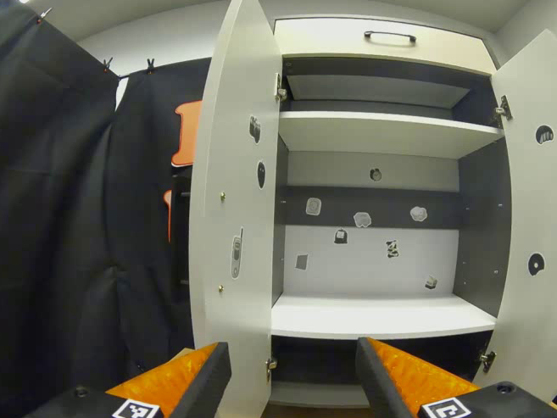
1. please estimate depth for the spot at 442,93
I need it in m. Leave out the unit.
0.590
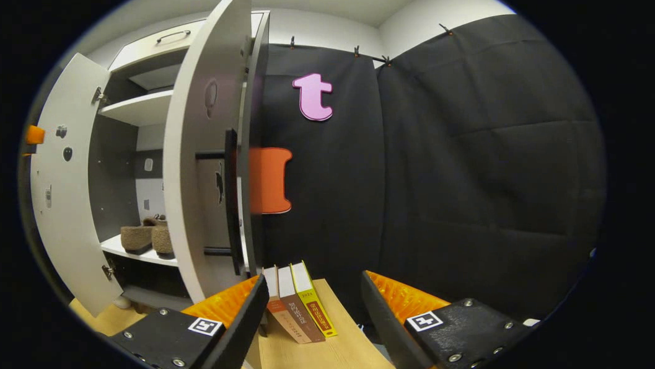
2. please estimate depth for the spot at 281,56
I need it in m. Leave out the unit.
0.832
